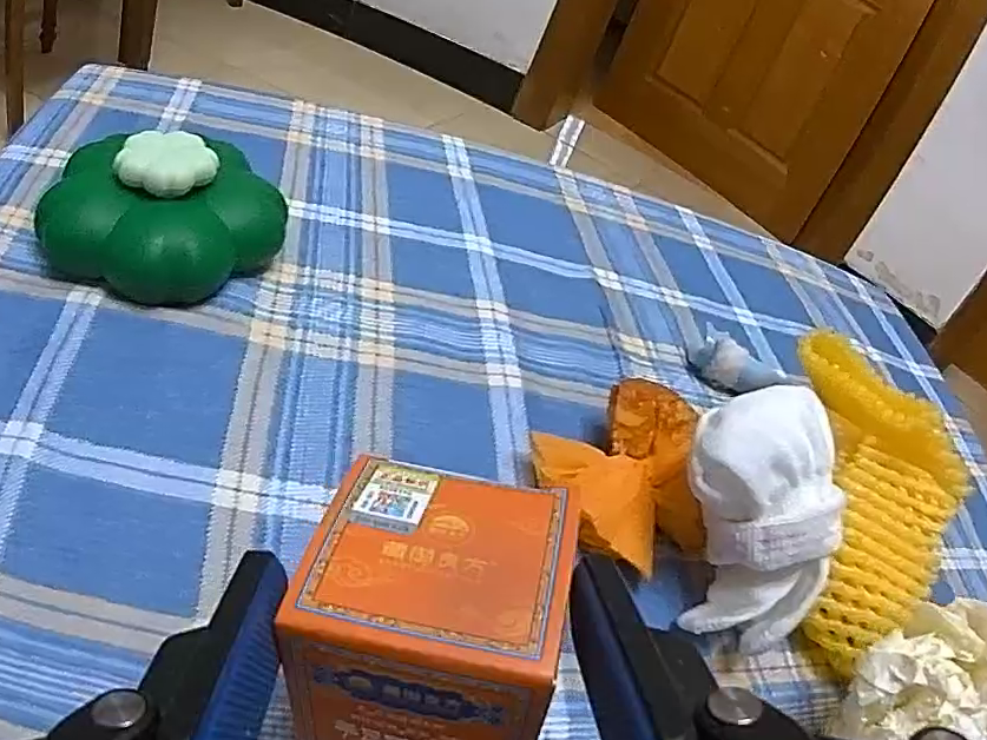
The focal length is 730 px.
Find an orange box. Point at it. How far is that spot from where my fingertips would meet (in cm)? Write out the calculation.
Where the fingertips would meet: pixel (435, 572), depth: about 13.1 cm
Orange box: pixel (429, 590), depth: about 11.0 cm
Forward = object depth - fingertip depth = 11.0 - 13.1 = -2.1 cm
Right of the fingertips: about -0.1 cm
Down from the fingertips: about -0.2 cm
Distance = sqrt(forward^2 + right^2 + down^2) = sqrt((-2.1)^2 + (-0.1)^2 + (-0.2)^2) = 2.1 cm
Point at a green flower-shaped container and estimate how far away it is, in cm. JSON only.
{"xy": [153, 250], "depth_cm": 22.7}
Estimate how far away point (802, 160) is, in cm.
182.8
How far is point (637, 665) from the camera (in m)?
0.09
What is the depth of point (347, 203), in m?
0.32
